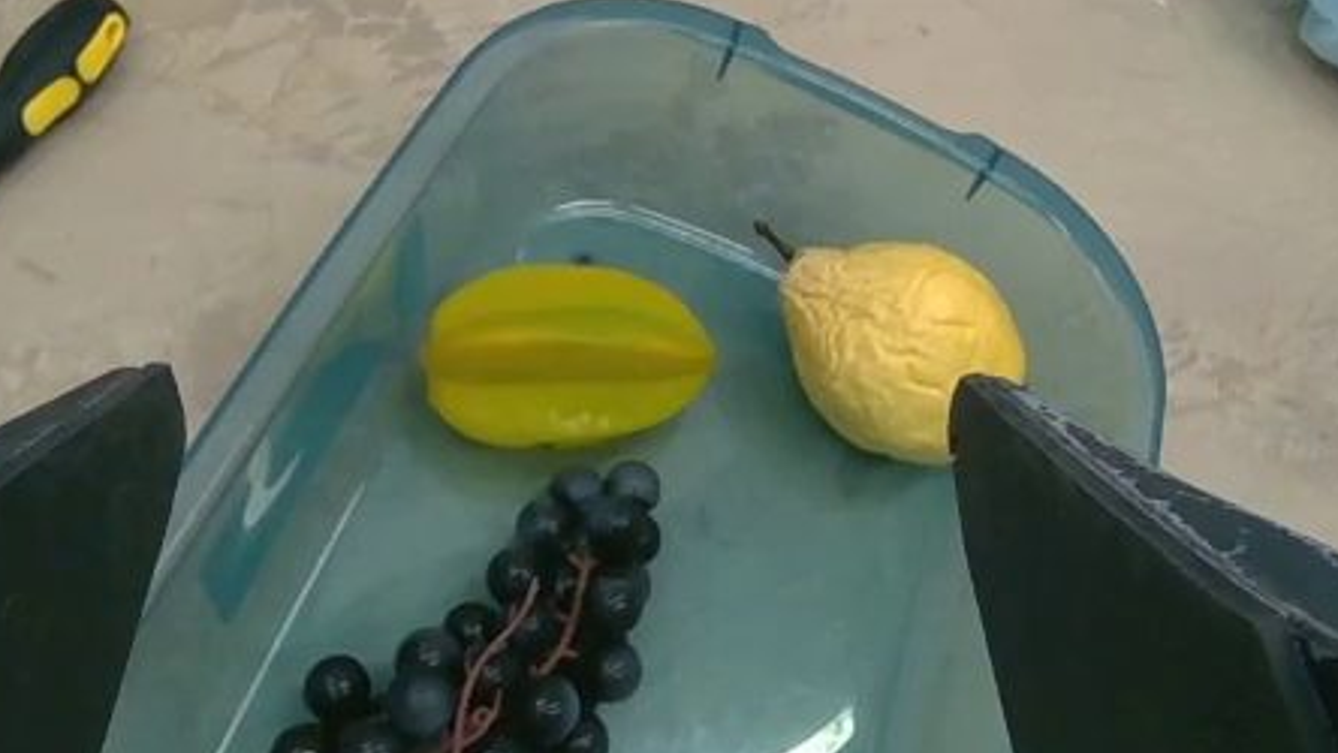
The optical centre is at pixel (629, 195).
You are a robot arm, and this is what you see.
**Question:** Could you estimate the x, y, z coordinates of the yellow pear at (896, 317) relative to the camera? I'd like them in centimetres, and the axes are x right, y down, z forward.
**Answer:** (8.7, 4.0, 42.1)

